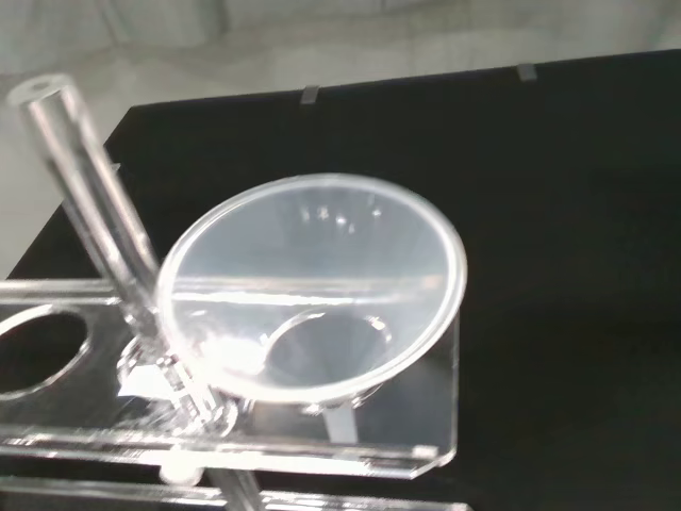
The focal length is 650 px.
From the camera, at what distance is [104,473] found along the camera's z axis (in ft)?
1.369

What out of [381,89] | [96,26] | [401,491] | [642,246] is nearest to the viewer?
[401,491]

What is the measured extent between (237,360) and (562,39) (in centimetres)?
100.3

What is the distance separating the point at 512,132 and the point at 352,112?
18.6 centimetres

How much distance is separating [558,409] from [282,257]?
25.2cm

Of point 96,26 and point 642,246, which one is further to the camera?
point 96,26

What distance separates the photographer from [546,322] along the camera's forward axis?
1.512 feet

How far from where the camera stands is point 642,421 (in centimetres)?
39.1

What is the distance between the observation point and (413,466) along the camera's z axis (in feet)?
0.610

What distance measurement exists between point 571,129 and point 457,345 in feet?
1.644

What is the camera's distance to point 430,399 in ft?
0.643

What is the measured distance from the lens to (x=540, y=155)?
621 millimetres

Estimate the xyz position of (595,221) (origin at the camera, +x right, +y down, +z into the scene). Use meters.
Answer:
(0.206, -0.028, 0.536)

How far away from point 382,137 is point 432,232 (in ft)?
1.678

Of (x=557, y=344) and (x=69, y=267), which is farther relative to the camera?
(x=69, y=267)

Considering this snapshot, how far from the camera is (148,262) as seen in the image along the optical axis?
0.211 meters

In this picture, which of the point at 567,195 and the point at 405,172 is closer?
the point at 567,195

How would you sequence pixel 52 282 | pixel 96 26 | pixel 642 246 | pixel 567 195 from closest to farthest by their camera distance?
1. pixel 52 282
2. pixel 642 246
3. pixel 567 195
4. pixel 96 26

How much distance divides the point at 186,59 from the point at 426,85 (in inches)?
18.95

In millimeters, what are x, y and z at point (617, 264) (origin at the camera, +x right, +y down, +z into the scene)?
(207, 6, 495)

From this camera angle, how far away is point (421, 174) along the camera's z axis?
2.062 ft

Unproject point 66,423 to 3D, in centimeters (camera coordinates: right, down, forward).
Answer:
(-9.0, 5.4, 21.2)

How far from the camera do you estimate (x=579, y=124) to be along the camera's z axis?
654mm
